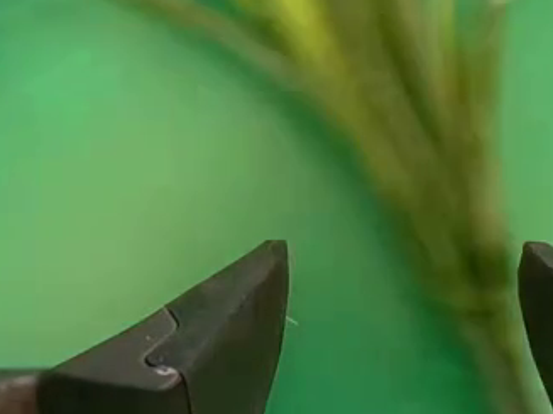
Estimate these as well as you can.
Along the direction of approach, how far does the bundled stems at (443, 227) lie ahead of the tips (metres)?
0.011 metres.
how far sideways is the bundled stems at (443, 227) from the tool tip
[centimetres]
1.3 centimetres to the right.
